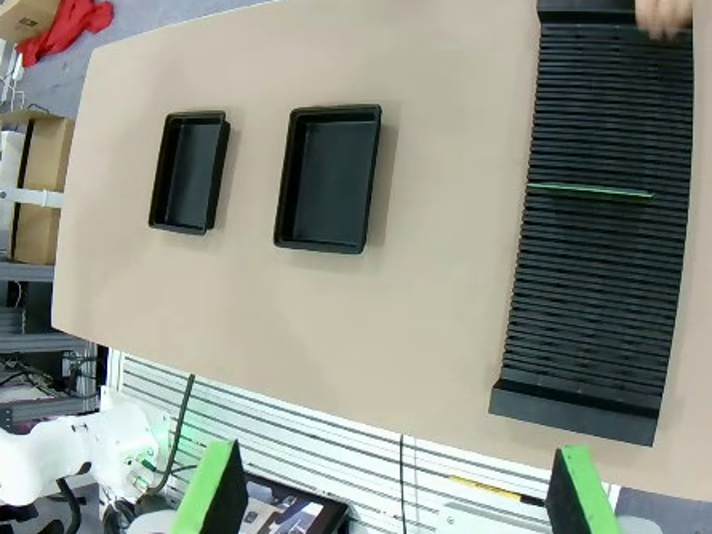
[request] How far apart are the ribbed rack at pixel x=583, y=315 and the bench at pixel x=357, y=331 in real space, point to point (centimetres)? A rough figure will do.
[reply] Approx. 29 centimetres
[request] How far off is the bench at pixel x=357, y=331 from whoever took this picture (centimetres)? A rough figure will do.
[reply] Approx. 72 centimetres
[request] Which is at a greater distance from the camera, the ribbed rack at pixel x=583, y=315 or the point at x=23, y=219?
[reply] The point at x=23, y=219
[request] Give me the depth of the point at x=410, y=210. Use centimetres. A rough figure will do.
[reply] Approx. 70 centimetres
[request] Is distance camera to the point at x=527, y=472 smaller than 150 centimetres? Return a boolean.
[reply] True
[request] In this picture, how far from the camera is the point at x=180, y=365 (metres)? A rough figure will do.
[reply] Approx. 0.88 metres
